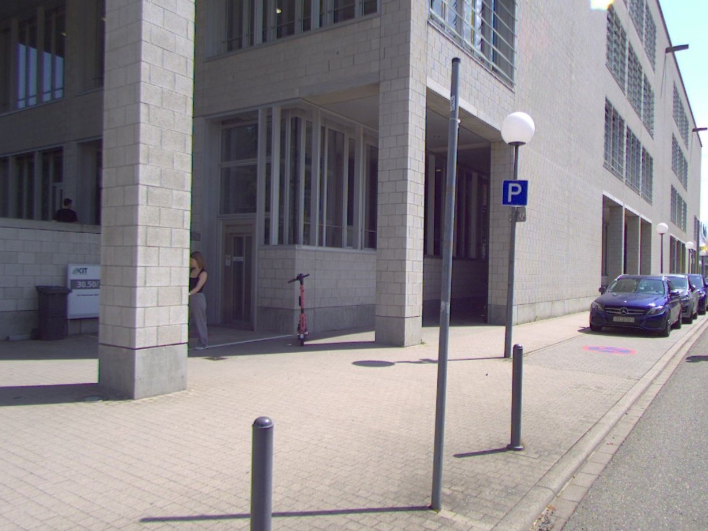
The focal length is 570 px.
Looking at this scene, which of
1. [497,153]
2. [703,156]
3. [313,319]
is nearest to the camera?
[313,319]

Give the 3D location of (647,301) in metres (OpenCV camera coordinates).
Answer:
(7.02, 0.83, 13.41)

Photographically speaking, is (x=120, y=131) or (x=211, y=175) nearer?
(x=120, y=131)

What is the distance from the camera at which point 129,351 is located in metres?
5.92

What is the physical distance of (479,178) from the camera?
810 inches

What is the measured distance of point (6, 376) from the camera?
21.5 feet

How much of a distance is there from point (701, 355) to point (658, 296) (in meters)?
3.52

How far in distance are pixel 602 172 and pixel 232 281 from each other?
16919 mm

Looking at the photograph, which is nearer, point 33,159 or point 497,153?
point 497,153

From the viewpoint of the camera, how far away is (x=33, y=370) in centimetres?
693

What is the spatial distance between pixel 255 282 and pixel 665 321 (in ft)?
31.3

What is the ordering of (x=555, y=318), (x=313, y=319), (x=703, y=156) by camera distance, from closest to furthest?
(x=313, y=319) → (x=555, y=318) → (x=703, y=156)

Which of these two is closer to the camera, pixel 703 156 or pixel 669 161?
pixel 669 161

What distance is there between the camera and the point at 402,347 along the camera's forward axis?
1005cm

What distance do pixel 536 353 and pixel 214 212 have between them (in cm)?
803

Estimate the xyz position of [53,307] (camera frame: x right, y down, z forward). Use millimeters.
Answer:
(-5222, 708, 10218)

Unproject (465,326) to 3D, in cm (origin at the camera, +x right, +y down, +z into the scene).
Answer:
(274, 143, 1389)

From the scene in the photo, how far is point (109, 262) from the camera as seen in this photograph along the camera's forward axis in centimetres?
611

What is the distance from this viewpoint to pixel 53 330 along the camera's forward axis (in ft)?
33.6

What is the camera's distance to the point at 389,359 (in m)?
8.64

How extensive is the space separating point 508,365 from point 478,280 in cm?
1122

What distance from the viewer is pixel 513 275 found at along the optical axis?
1484 cm

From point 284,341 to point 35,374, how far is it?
4.46 m
